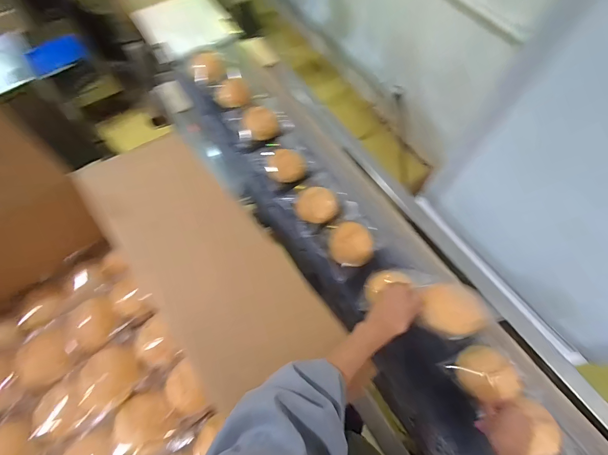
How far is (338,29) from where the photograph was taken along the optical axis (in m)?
1.72

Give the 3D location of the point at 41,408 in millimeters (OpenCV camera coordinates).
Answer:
(-467, 322, 525)

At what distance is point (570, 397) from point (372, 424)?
0.39m

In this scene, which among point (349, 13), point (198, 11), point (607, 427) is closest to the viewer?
point (607, 427)

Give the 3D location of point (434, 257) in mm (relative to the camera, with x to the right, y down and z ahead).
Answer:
(312, 73, 706)

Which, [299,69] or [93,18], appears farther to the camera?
[299,69]

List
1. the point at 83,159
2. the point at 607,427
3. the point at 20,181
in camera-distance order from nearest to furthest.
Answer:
the point at 607,427
the point at 20,181
the point at 83,159

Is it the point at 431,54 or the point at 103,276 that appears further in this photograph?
the point at 431,54

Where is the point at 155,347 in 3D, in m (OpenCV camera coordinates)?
(-0.282, 0.228, 0.562)

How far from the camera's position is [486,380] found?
1.803 ft

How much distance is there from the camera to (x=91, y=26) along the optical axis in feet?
4.38

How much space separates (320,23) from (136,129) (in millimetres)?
1297

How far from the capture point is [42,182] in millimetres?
755

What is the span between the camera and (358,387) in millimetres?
611

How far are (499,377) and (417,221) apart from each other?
0.36 meters

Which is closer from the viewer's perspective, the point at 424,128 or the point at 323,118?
the point at 323,118

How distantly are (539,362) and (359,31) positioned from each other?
5.628 feet

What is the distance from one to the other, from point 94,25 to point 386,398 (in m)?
1.84

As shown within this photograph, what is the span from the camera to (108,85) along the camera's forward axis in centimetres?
146.8

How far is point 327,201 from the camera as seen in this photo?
2.318ft

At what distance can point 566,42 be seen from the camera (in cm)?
53.1

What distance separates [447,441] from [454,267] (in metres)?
0.35

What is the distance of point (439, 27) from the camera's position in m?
1.29
